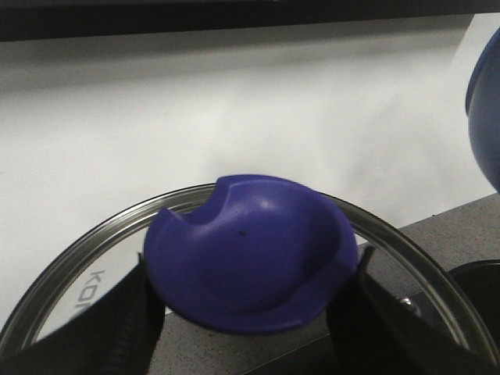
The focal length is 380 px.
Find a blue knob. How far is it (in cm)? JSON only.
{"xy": [254, 262], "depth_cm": 11.4}
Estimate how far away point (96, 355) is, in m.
0.063
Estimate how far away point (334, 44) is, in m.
0.370
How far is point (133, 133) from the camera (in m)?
0.312
